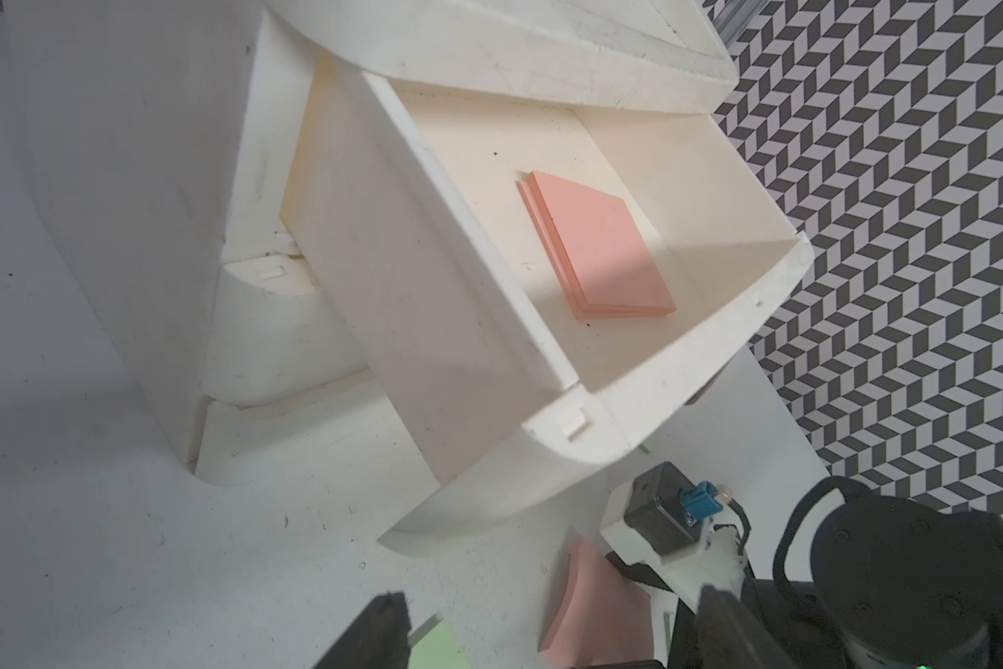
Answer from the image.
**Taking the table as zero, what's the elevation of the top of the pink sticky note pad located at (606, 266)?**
6.7 inches

